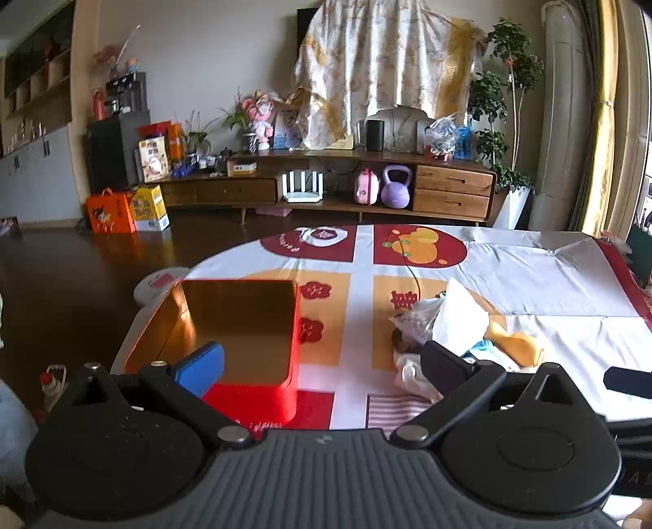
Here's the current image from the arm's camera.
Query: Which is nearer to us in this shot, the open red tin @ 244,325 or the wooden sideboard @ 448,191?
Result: the open red tin
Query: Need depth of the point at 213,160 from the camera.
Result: 1965 mm
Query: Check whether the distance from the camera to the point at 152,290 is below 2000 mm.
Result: yes
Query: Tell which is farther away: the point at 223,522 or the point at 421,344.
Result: the point at 421,344
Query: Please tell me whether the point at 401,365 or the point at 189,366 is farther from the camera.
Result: the point at 401,365
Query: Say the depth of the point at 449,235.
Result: 691 mm
